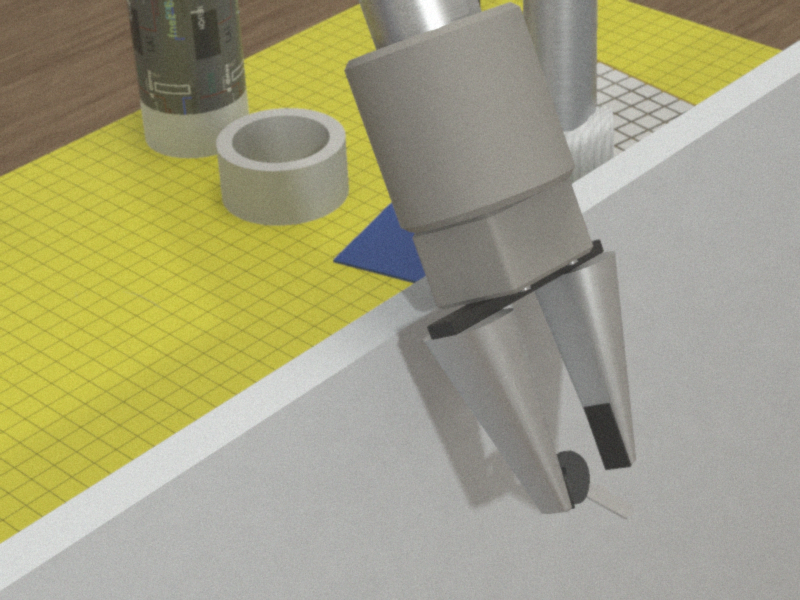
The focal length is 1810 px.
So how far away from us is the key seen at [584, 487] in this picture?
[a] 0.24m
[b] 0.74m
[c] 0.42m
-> b
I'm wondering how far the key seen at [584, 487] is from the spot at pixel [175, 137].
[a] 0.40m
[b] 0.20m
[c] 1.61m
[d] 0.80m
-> d
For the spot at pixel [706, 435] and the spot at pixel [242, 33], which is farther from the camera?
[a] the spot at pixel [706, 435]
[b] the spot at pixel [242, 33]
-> b
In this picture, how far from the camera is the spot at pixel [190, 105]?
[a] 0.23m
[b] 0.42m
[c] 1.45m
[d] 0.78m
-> c
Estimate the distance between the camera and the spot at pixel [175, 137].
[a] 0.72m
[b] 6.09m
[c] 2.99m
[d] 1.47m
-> d
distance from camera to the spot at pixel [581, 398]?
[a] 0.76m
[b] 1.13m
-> a
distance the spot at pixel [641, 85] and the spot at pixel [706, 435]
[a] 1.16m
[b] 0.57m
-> b
